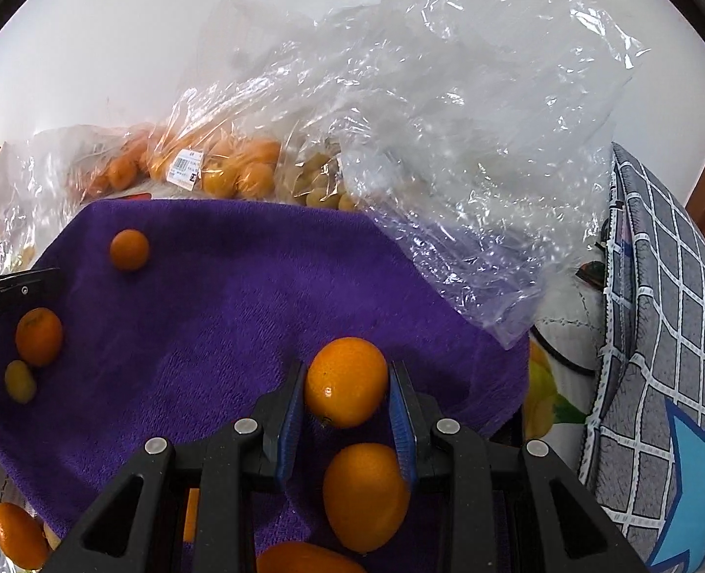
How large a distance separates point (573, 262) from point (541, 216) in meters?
0.030

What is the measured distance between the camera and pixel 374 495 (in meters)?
0.080

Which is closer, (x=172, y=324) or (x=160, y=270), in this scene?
(x=172, y=324)

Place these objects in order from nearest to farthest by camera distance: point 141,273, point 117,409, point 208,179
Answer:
point 117,409 → point 141,273 → point 208,179

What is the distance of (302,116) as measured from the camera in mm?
235

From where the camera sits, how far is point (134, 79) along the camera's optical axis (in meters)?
0.257

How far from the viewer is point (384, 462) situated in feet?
0.290

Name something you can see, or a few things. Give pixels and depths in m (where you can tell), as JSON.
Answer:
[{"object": "blue star", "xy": [695, 482]}, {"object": "round orange", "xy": [345, 388], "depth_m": 0.101}, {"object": "big crinkly clear bag", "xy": [462, 155]}, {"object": "little yellow fruit", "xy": [20, 380]}]

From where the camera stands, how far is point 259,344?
0.472 feet

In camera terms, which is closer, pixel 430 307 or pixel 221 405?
pixel 221 405

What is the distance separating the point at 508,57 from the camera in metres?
0.104

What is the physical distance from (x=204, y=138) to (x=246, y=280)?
0.607ft

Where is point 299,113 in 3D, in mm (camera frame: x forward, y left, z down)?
(236, 46, -155)

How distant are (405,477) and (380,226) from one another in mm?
125

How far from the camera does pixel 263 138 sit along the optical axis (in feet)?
0.810

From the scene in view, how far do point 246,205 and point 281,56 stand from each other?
0.575ft

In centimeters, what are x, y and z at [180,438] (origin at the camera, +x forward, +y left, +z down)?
(11.0, 7.9, 7.0)

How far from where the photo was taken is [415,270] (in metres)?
0.155
